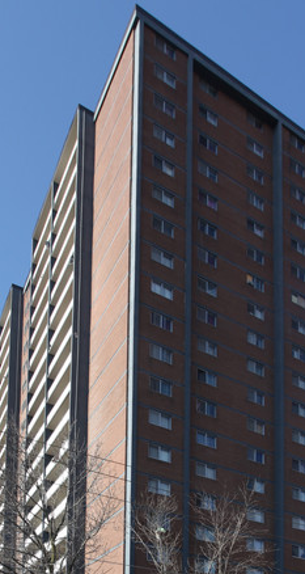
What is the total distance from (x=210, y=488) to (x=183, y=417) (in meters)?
5.15

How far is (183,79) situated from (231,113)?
19.6ft

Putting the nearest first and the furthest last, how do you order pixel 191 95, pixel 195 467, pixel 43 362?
pixel 195 467
pixel 191 95
pixel 43 362

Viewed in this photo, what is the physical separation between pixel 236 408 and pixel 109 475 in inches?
465

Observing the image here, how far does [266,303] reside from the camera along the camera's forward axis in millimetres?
63016

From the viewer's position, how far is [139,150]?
57508 mm

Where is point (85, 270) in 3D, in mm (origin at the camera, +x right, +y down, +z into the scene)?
(-5421, -1314, 66273)

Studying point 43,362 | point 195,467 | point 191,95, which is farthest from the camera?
point 43,362

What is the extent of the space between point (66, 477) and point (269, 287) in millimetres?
27320

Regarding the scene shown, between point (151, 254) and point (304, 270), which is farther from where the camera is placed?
point (304, 270)

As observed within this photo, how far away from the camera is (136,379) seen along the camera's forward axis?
5097cm

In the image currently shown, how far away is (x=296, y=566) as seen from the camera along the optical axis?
57135 mm

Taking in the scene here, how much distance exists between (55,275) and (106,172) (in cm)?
1737

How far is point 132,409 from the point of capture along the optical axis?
164 ft

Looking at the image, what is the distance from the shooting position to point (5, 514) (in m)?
39.2

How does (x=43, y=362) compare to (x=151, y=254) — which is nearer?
(x=151, y=254)

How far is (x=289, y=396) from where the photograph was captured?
61.6 meters

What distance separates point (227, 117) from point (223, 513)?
33612 mm

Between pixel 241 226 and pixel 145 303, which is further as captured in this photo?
pixel 241 226

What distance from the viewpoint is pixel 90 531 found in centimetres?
3840

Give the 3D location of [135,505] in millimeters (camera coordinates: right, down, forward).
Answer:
(-1007, 12865, 47272)

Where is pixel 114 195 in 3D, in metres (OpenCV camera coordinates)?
(-2.81, -6.70, 60.73)

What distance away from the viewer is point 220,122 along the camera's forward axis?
6570cm
